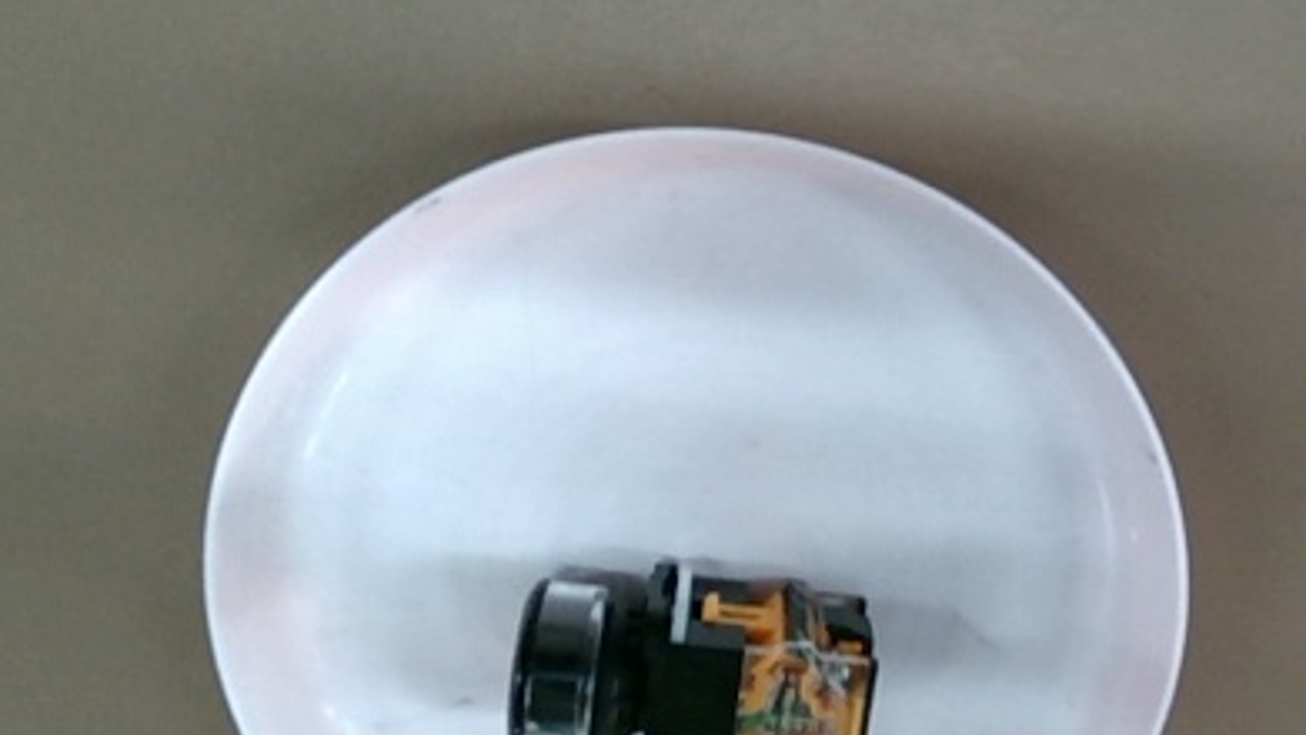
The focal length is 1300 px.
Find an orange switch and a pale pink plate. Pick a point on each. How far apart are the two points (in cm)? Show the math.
Orange switch: at (716, 673), depth ≈ 23.7 cm
Pale pink plate: at (696, 322), depth ≈ 24.8 cm
Difference in the image plane ≈ 6.5 cm
Depth difference = 24.8 - 23.7 = 1.1 cm
Distance = √(difference in the image plane² + depth difference²) = √(6.5² + 1.1²) = 6.6 cm
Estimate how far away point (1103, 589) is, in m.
0.259
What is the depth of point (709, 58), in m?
0.236
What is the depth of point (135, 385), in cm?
25.2
